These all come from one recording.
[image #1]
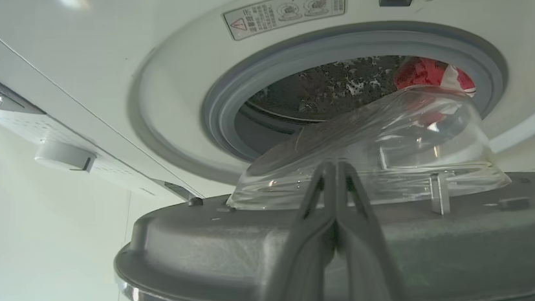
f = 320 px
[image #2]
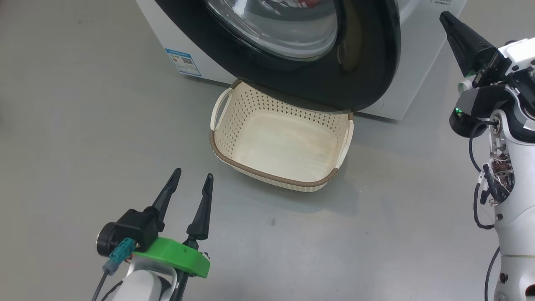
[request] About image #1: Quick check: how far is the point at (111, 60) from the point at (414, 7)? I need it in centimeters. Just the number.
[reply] 18.8
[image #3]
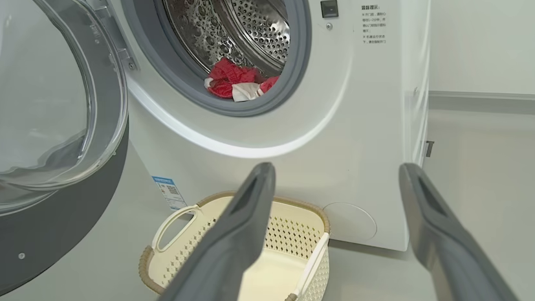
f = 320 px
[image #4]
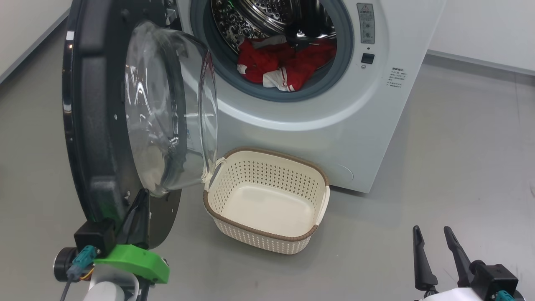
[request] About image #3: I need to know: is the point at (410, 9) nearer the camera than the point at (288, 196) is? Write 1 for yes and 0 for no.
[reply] 1
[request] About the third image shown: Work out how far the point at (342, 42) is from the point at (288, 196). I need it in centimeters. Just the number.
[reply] 29.8
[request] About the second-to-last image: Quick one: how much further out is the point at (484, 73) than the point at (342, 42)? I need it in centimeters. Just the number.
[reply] 41.8
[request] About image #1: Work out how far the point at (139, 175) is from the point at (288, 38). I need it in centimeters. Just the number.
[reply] 32.0
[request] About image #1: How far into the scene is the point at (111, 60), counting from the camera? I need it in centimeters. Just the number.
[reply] 21.9
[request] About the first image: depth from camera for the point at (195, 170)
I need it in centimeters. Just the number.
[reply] 40.6
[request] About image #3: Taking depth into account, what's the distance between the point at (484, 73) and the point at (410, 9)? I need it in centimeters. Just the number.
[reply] 64.3
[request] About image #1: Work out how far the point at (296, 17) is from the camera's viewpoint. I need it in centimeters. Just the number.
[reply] 19.1
